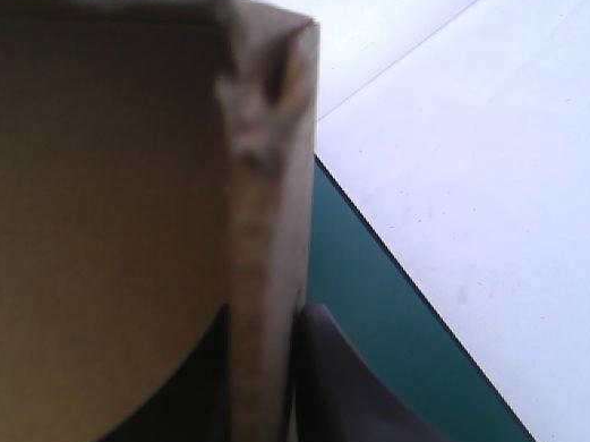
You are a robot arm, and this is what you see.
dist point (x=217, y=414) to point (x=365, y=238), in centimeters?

Approx. 21.6 centimeters.

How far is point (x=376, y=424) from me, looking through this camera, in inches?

Approx. 3.0 inches.

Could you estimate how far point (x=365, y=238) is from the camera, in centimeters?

Approx. 28.8 centimeters.

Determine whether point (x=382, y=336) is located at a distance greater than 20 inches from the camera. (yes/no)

No.

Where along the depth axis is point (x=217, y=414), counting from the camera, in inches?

Approx. 3.1 inches.

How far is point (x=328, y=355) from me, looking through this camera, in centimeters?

Approx. 9.6 centimeters.

